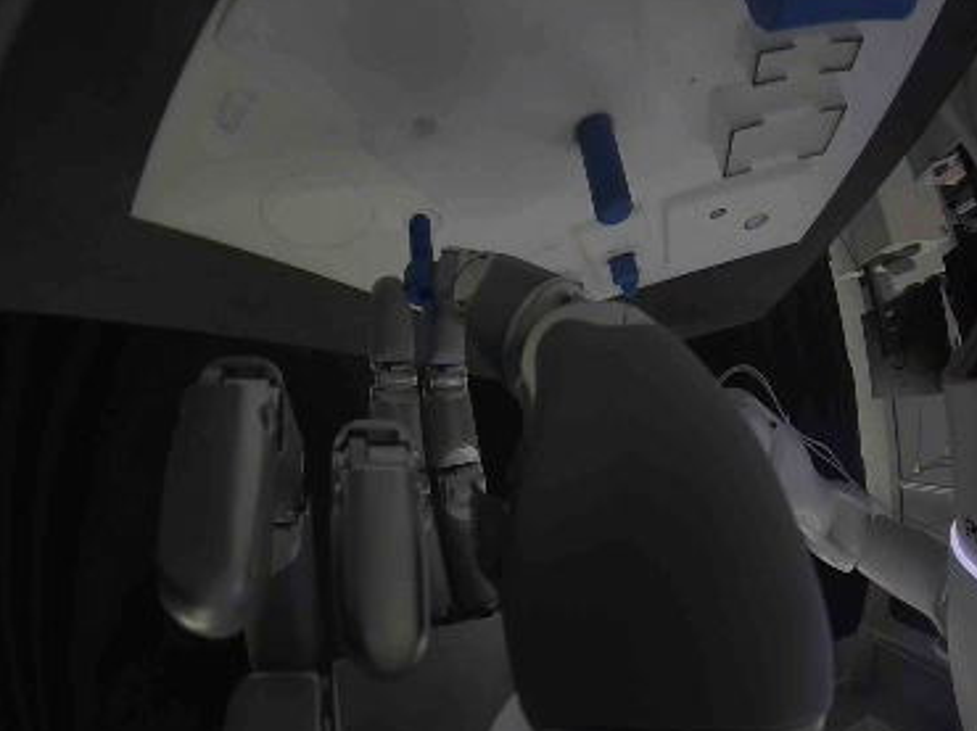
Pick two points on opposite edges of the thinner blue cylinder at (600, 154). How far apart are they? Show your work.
Real size ≈ 3.9 cm
Edge pixels: (592, 117), (617, 222)
Size in pixels = sqrt((617 - 592)^2 + (222 - 117)^2) = 108 px
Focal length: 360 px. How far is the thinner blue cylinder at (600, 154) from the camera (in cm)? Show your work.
Depth = focal length * real size / size in pixels = 360 * 3.9 / 108 = 13.0 cm
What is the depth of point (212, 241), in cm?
14.6
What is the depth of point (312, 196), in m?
0.147
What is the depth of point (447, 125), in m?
0.120
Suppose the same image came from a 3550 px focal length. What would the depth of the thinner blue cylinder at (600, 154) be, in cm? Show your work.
Depth = focal length * real size / size in pixels = 3550 * 3.9 / 108 = 128.2 cm
